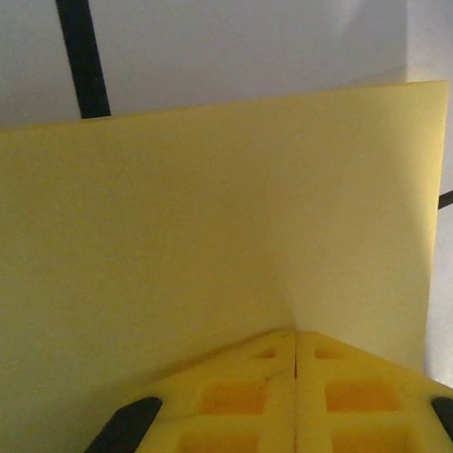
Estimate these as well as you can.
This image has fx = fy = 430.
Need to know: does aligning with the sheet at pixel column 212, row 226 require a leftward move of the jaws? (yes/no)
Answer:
Yes
